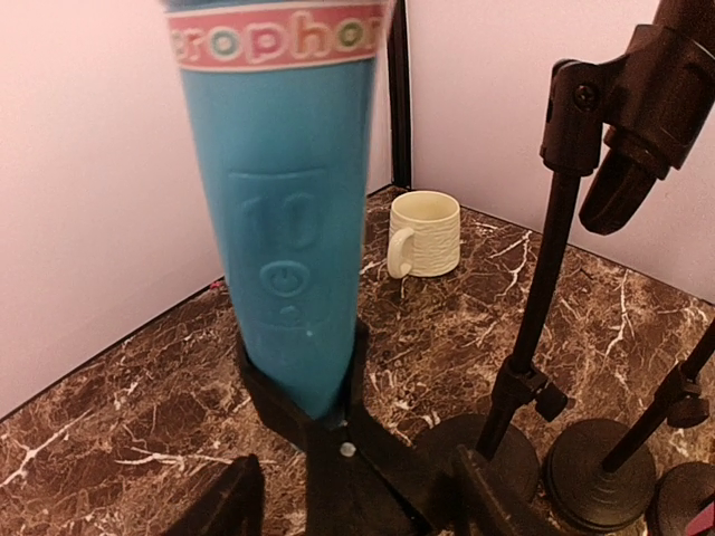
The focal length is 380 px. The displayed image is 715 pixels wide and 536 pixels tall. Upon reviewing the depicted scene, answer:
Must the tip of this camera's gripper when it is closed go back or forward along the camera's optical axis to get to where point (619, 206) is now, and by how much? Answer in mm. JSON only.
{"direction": "forward", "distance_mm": 34}

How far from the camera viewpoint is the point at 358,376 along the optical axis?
109mm

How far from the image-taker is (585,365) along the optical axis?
1.168ft

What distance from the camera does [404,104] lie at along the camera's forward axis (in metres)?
0.713

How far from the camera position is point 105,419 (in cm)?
34.7

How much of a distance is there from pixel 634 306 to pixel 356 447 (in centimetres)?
49.9

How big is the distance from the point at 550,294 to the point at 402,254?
0.330 metres

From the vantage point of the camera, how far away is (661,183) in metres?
0.440

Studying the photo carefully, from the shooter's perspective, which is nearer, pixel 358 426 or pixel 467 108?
pixel 358 426

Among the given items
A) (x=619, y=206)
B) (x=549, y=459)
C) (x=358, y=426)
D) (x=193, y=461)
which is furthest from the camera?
(x=193, y=461)

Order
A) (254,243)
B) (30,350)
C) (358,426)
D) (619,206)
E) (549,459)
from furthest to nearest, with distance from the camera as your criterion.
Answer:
(30,350) > (549,459) > (619,206) > (358,426) > (254,243)

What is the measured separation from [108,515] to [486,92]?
2.590 feet

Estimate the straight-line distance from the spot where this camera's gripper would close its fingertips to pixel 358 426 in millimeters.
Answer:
13

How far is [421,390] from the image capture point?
1.193 ft

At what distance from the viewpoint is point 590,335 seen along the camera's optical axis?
38.9cm

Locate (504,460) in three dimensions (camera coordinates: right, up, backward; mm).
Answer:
(129, -158, -271)

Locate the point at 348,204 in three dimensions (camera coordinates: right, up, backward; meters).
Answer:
(0.000, 0.012, -0.068)

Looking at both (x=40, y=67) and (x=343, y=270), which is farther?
(x=40, y=67)

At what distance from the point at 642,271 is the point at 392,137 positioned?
0.551m

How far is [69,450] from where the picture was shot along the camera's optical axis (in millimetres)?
310

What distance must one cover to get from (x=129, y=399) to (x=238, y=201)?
0.417 metres

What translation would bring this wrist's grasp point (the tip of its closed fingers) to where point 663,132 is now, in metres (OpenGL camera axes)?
(0.111, 0.103, -0.007)

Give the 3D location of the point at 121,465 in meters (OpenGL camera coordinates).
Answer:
(-0.227, -0.196, -0.303)

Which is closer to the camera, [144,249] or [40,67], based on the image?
[40,67]

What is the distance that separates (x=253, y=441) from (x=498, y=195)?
1.955 ft

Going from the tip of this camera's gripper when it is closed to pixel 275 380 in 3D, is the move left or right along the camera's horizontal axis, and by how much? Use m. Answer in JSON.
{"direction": "left", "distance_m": 0.023}

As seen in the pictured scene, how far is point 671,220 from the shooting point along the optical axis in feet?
1.472
